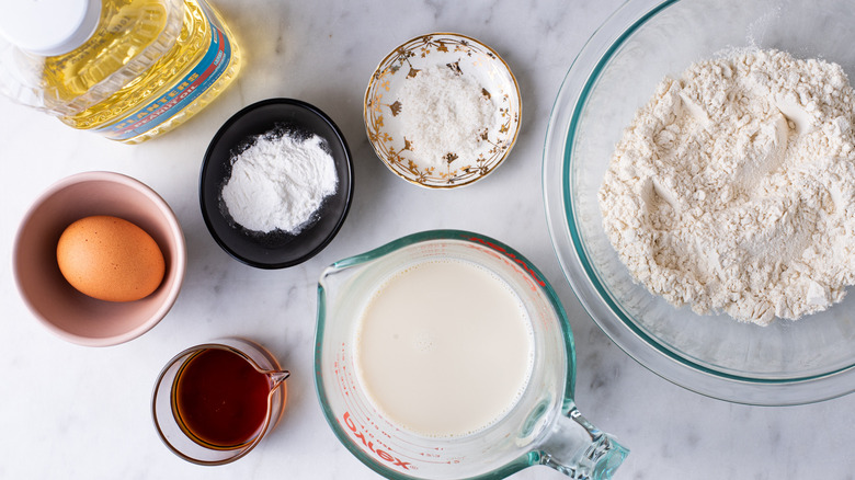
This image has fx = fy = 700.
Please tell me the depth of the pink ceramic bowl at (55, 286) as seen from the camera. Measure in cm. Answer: 36.5
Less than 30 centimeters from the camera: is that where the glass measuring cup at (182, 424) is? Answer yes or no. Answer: No.
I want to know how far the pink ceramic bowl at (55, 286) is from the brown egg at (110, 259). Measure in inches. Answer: 1.8
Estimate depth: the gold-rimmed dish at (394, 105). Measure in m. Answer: 0.383
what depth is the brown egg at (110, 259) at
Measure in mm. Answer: 343
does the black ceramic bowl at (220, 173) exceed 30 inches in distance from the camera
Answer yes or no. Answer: No.
